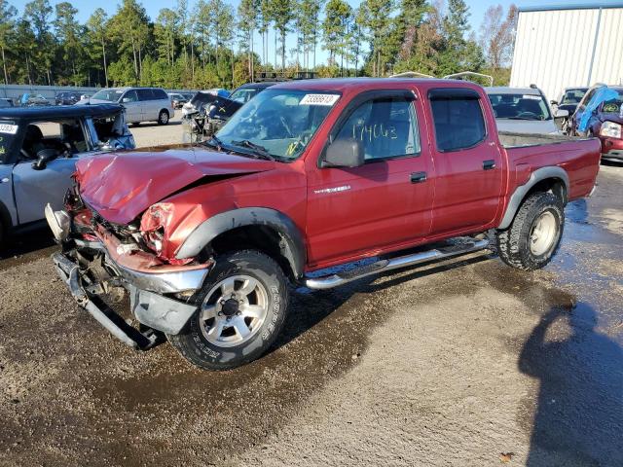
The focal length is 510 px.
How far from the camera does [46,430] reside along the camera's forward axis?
2.95 m

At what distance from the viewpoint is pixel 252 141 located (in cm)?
420

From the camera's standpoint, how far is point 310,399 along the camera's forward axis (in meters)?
3.29

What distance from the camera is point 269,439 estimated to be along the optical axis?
9.53 feet

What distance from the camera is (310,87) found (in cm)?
438

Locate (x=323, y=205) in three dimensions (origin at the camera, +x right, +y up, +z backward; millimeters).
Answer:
(92, 209, -3811)

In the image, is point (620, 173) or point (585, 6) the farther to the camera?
point (585, 6)

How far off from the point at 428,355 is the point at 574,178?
326 cm

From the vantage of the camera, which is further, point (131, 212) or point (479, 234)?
point (479, 234)

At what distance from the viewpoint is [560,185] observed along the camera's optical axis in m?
5.73

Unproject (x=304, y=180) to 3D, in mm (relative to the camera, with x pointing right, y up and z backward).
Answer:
(-53, 387, -3695)

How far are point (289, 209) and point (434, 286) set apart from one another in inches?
89.2

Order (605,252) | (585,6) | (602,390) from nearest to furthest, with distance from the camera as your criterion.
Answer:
1. (602,390)
2. (605,252)
3. (585,6)

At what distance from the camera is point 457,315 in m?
4.56

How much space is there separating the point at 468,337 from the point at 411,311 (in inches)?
24.1

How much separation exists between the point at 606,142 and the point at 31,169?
1258 centimetres

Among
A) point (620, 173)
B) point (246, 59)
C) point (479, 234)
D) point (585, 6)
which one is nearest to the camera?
point (479, 234)

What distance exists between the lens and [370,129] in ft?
13.7

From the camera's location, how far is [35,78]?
77.4m

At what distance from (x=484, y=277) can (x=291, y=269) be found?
268 cm

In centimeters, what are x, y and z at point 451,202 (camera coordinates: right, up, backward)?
(128, 28, -463)

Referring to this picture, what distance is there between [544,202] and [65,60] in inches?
3411

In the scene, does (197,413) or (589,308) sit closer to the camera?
(197,413)
